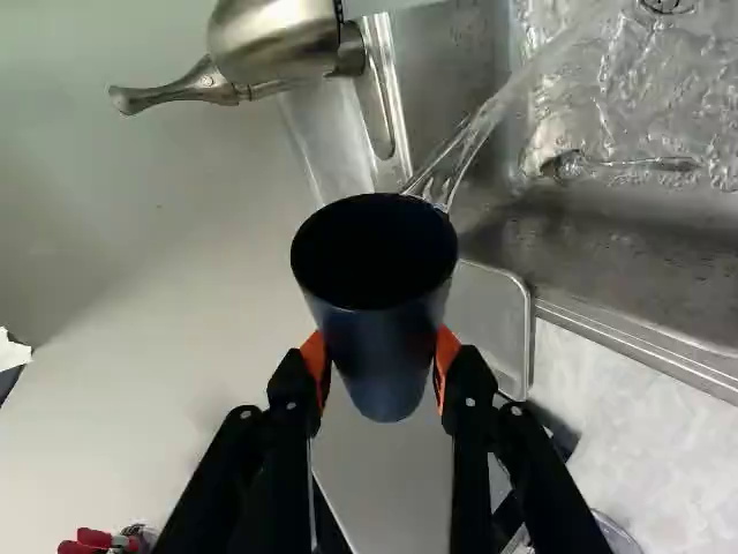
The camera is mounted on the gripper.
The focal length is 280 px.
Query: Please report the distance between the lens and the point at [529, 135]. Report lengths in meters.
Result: about 0.420 m
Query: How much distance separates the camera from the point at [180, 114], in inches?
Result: about 13.6 in
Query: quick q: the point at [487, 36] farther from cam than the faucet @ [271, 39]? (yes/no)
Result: yes
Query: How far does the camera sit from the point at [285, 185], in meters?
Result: about 0.450 m
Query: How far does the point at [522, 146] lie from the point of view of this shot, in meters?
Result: about 0.432 m
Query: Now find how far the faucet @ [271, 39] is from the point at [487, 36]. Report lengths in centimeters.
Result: about 37.0 cm
